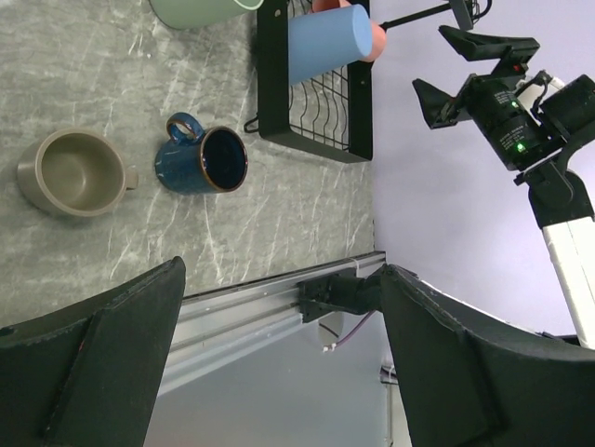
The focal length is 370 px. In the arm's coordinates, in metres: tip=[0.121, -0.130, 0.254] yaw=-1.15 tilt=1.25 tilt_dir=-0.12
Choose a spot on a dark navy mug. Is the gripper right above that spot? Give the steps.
Dark navy mug: at (199, 162)
Going straight down, the gripper lands at: (27, 257)
Gap right in the image ≈ 0.103 m
Gap up in the image ≈ 0.088 m
Image right, in the arm's axes = (cos(yaw), sin(yaw)) = (cos(-1.15), sin(-1.15)) = (0.408, -0.913)
Image up, in the arm's axes = (-sin(yaw), cos(yaw)) = (0.913, 0.408)
Move = gap right × image right + gap up × image up = 0.103 × (0.408, -0.913) + 0.088 × (0.913, 0.408) = (0.122, -0.058) m
New position = tip + move = (0.121, -0.130) + (0.122, -0.058) = (0.243, -0.188) m
Length of the move = √(0.122² + (-0.058)²) = 0.135 m
Lined up (within 0.02 m)? 0.135 ≥ 0.02, so no
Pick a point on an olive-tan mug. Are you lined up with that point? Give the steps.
Olive-tan mug: at (71, 174)
Going straight down, the gripper lands at: (27, 257)
Gap right in the image ≈ 0.025 m
Gap up in the image ≈ 0.070 m
Image right, in the arm's axes = (cos(yaw), sin(yaw)) = (cos(-1.15), sin(-1.15)) = (0.408, -0.913)
Image up, in the arm's axes = (-sin(yaw), cos(yaw)) = (0.913, 0.408)
Move = gap right × image right + gap up × image up = 0.025 × (0.408, -0.913) + 0.070 × (0.913, 0.408) = (0.074, 0.006) m
New position = tip + move = (0.121, -0.130) + (0.074, 0.006) = (0.195, -0.124) m
Length of the move = √(0.074² + 0.006²) = 0.074 m
Lined up (within 0.02 m)? 0.074 ≥ 0.02, so no
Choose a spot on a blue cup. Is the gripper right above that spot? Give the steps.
Blue cup: at (329, 39)
Going straight down, the gripper lands at: (27, 257)
Gap right in the image ≈ 0.257 m
Gap up in the image ≈ 0.267 m
Image right, in the arm's axes = (cos(yaw), sin(yaw)) = (cos(-1.15), sin(-1.15)) = (0.408, -0.913)
Image up, in the arm's axes = (-sin(yaw), cos(yaw)) = (0.913, 0.408)
Move = gap right × image right + gap up × image up = 0.257 × (0.408, -0.913) + 0.267 × (0.913, 0.408) = (0.349, -0.126) m
New position = tip + move = (0.121, -0.130) + (0.349, -0.126) = (0.470, -0.256) m
Length of the move = √(0.349² + (-0.126)²) = 0.371 m
Lined up (within 0.02 m)? 0.371 ≥ 0.02, so no
